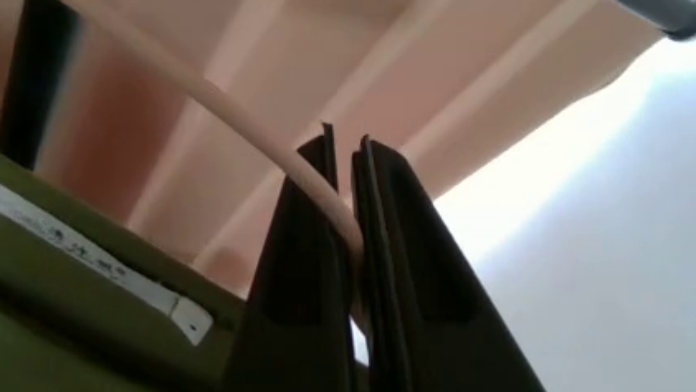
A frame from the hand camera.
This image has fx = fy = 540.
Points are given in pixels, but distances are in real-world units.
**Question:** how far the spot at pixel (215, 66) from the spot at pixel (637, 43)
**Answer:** Approx. 580 millimetres

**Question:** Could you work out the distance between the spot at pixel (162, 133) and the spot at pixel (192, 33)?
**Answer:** Approx. 163 millimetres

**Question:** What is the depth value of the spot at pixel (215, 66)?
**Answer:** Approx. 535 millimetres

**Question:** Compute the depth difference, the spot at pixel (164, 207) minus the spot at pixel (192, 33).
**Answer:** Approx. 296 millimetres

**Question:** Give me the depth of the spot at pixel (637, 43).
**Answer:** Approx. 761 millimetres

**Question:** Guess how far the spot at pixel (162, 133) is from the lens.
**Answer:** Approx. 603 millimetres

